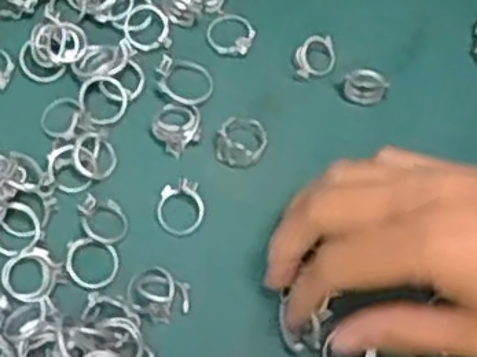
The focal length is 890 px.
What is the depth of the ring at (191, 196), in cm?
37.6
